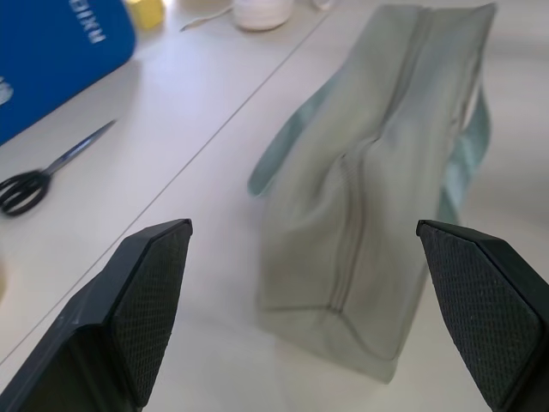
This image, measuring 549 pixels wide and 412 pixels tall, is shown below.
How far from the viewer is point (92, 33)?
18.23 inches

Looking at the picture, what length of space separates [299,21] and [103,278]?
58.4 centimetres

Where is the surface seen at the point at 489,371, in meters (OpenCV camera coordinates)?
(0.044, 0.034, 0.069)

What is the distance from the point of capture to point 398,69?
202 mm

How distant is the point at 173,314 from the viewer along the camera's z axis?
0.084 metres

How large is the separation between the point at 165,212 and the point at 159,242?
10.38 inches

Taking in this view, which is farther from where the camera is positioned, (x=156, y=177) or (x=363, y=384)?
(x=156, y=177)

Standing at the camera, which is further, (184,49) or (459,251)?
(184,49)

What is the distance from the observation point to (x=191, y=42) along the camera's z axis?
1.786 feet

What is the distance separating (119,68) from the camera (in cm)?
51.8

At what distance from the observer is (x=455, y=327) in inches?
3.26

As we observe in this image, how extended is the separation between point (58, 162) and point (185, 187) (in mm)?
171

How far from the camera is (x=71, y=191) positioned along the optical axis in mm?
361

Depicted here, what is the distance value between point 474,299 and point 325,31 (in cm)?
53.6

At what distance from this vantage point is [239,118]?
1.335 ft

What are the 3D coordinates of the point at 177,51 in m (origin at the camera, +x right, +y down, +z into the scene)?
(-0.152, -0.245, 0.529)

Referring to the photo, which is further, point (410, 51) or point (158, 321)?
point (410, 51)

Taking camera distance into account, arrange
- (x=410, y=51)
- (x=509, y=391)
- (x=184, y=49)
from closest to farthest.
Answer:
(x=509, y=391)
(x=410, y=51)
(x=184, y=49)

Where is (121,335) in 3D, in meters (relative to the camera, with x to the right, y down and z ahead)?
(-0.028, 0.023, 0.060)

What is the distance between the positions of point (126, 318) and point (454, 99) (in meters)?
0.177

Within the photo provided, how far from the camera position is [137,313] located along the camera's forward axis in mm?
66

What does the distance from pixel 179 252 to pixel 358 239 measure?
0.104 m

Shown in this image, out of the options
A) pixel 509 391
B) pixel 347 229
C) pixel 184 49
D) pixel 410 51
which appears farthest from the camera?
pixel 184 49
